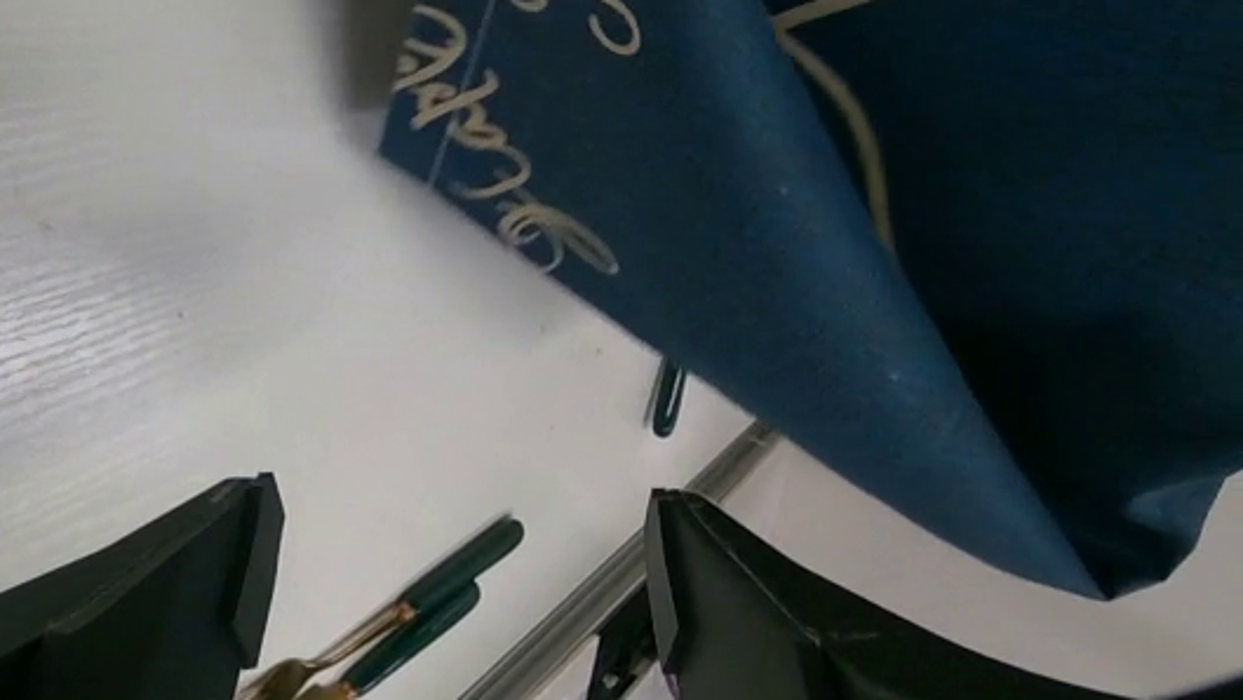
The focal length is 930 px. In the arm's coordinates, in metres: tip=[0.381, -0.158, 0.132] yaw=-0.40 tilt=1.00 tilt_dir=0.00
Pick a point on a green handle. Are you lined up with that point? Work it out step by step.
Green handle: pixel (454, 607)
Spot straight below the gripper: (42, 317)
Offset right in the picture ≈ 0.145 m
Offset up in the picture ≈ -0.200 m
Picture right, in the arm's axes = (cos(yaw), sin(yaw)) = (cos(-0.40), sin(-0.40)) = (0.921, -0.389)
Picture up, in the arm's axes = (-sin(yaw), cos(yaw)) = (0.389, 0.921)
Move = offset right × picture right + offset up × picture up = 0.145 × (0.921, -0.389) + (-0.200) × (0.389, 0.921) = (0.056, -0.241) m
Goal = tip + move = (0.381, -0.158) + (0.056, -0.241) = (0.437, -0.399) m
Length of the move = √(0.056² + (-0.241)²) = 0.247 m
Lined up (within 0.02 m)? 0.247 ≥ 0.02, so no
